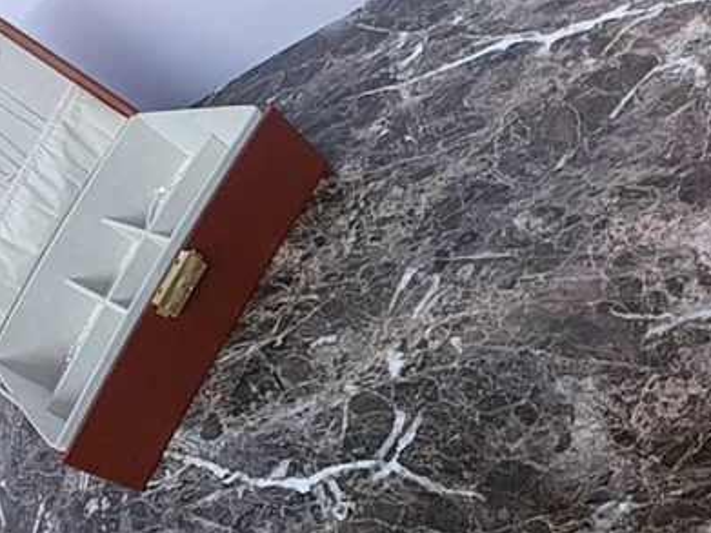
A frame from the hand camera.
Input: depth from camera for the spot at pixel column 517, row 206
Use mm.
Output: 289
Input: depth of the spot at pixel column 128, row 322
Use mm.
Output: 313
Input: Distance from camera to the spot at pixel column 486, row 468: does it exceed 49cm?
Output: No
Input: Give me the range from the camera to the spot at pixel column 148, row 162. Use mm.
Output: 473
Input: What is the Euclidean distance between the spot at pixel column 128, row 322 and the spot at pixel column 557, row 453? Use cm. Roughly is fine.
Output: 22
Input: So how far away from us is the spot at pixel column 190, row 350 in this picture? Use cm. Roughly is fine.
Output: 34
